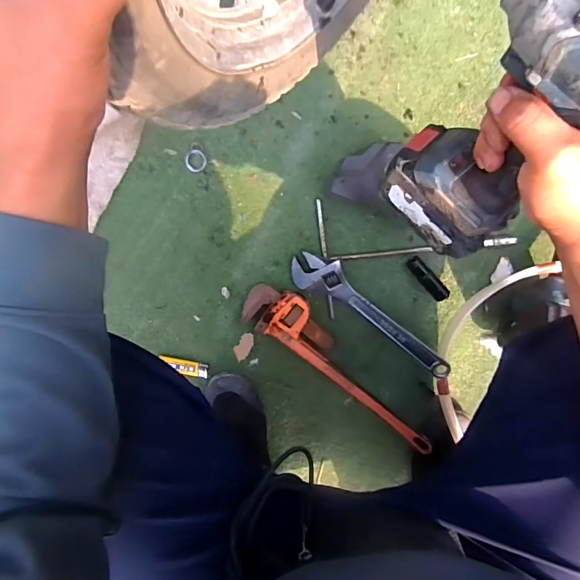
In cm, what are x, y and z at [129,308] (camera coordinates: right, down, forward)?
(-26.1, 3.0, 65.3)

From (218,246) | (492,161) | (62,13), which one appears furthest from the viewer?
(218,246)

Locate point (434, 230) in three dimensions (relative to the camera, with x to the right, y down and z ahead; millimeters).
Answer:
(146, -61, 422)

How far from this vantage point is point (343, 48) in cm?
57.7

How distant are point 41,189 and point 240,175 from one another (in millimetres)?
416

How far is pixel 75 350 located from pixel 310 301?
1.425 ft

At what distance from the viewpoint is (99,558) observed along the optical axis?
0.25 meters

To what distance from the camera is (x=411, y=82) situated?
1.945 feet

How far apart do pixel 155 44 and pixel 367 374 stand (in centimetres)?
55.6

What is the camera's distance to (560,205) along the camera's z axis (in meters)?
0.29

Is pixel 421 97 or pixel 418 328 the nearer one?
pixel 421 97

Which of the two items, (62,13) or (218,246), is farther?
(218,246)

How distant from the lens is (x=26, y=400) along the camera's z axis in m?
0.22

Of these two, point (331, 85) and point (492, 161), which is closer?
point (492, 161)

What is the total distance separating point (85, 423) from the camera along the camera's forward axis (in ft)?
0.82

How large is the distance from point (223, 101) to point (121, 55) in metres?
0.13

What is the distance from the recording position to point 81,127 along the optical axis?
0.21 m

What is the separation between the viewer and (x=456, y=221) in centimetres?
38.8

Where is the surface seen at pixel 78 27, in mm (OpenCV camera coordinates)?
(-97, -120, 185)

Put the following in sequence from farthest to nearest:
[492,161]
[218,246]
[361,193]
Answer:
[218,246] → [361,193] → [492,161]

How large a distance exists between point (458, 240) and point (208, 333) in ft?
1.32

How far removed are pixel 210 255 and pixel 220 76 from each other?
0.32 meters

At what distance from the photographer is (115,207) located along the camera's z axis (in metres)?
0.61
